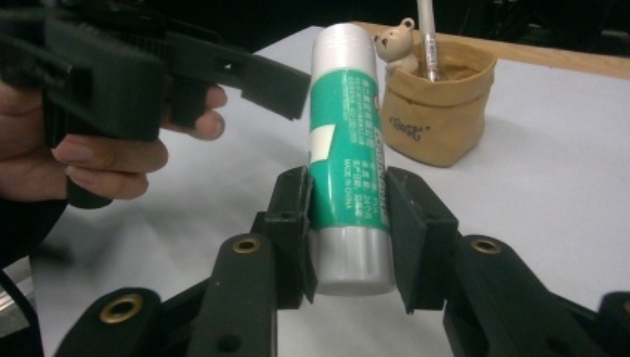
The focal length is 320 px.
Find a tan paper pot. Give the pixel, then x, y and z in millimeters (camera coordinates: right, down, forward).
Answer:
(440, 112), at (90, -47, 230)

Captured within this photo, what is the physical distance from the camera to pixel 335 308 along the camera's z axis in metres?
0.190

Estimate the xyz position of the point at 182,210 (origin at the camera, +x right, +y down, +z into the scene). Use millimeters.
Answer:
(-114, 28, 278)

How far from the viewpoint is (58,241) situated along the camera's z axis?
0.274 metres

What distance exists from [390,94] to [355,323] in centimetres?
17.0

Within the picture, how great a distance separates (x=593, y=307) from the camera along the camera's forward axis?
167mm

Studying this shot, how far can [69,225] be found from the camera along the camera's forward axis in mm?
287

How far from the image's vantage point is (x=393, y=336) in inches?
6.82

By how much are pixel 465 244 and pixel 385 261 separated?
18 millimetres

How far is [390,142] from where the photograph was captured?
285 millimetres

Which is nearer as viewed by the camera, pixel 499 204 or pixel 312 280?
pixel 312 280

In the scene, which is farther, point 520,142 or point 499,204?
point 520,142

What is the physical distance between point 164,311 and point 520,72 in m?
0.416

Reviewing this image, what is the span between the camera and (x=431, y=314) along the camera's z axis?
178mm

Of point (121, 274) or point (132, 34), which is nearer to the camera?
point (132, 34)

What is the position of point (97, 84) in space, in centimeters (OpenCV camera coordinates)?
(-5.8, -2.5, 8.5)

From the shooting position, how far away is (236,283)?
0.184 feet

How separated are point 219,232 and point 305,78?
0.477 ft
